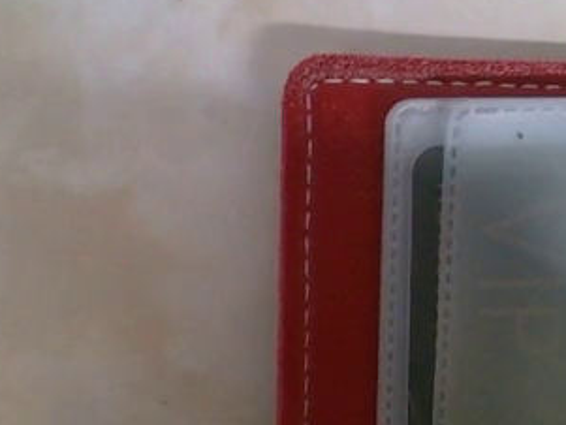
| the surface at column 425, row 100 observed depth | 8.9cm |
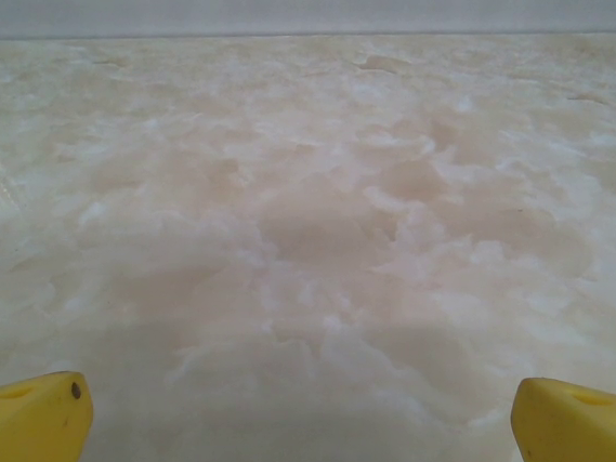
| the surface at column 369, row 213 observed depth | 23.0cm |
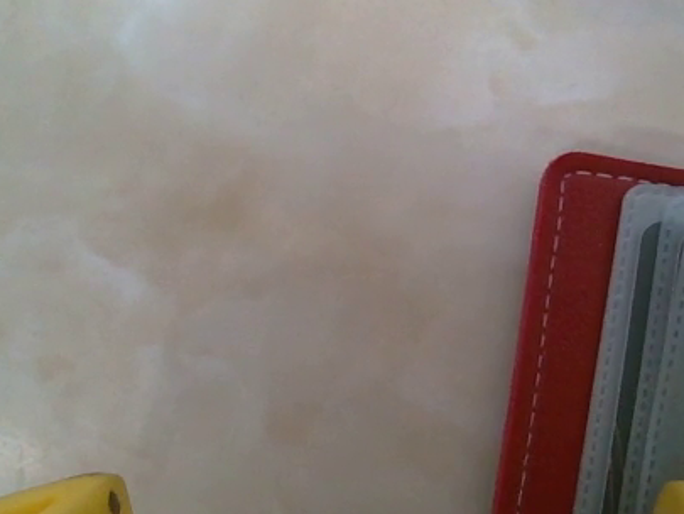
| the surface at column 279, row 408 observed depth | 11.0cm |
